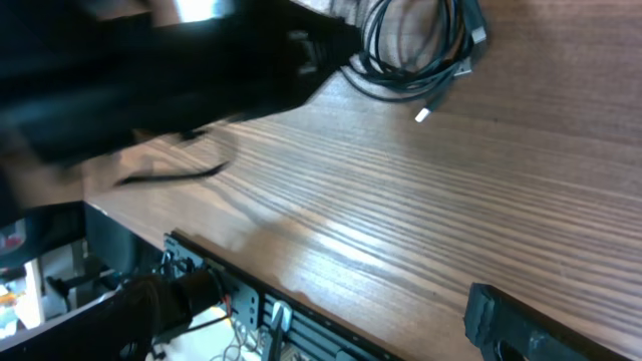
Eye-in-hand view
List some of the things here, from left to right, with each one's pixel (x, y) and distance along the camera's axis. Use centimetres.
1. black office chair: [117, 254], 152.2 cm
2. black USB cable: [459, 26], 27.3 cm

